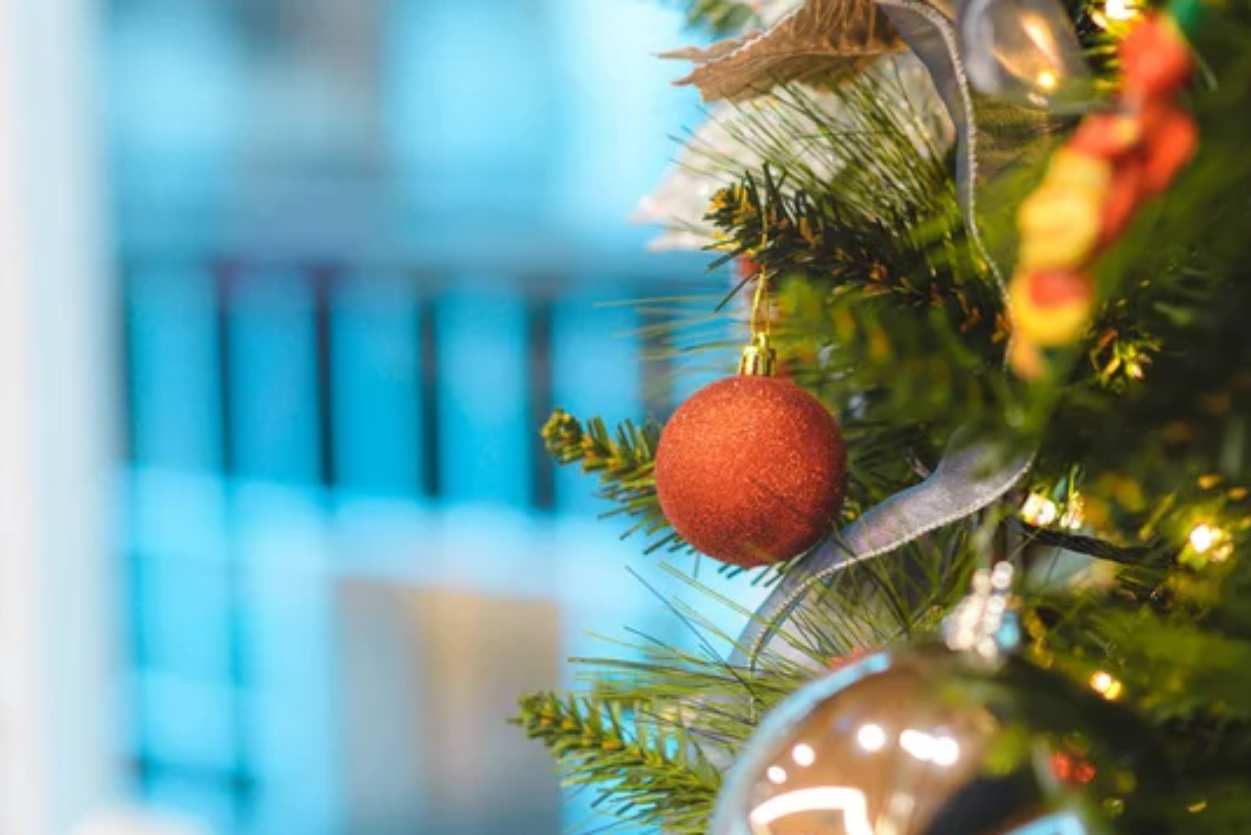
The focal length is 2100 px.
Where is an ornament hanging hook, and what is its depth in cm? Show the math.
Position in the image: (758, 328)
Edges: (758, 375), (765, 228)
Span in the image = √((765 − 758)² + (375 − 228)²) = 147 px
Actual span ≈ 5.1 cm
Depth = focal length × actual span / span in the image = 2100 × 5.1 / 147 = 72.9 cm
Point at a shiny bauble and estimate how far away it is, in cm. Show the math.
Position in the image: (751, 471)
Edges: (655, 478), (845, 464)
Span in the image = √((845 − 655)² + (478 − 464)²) = 191 px
Actual span ≈ 6.2 cm
Depth = focal length × actual span / span in the image = 2100 × 6.2 / 191 = 68.2 cm
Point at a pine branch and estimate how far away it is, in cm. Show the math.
Position in the image: (854, 202)
Edges: (735, 118), (999, 302)
Span in the image = √((999 − 735)² + (302 − 118)²) = 322 px
Actual span ≈ 11.3 cm
Depth = focal length × actual span / span in the image = 2100 × 11.3 / 322 = 73.7 cm
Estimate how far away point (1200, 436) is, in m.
0.512
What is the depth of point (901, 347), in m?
0.502
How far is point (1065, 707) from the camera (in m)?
0.529
